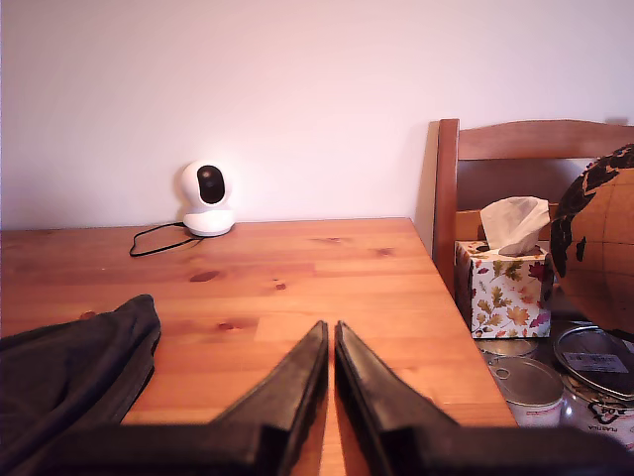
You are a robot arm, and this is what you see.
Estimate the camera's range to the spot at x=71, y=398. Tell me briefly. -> 37.1 cm from the camera.
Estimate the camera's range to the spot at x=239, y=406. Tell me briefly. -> 8.5 cm from the camera.
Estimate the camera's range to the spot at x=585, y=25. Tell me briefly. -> 72.9 cm from the camera.
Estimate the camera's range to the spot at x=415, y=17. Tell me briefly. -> 71.4 cm from the camera.
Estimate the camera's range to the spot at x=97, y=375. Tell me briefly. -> 39.6 cm from the camera.
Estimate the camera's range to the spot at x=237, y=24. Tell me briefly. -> 70.5 cm from the camera.
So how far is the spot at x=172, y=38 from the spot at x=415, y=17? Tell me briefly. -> I'd say 38.2 cm.
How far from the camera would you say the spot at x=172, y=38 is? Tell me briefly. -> Estimated at 70.8 cm.
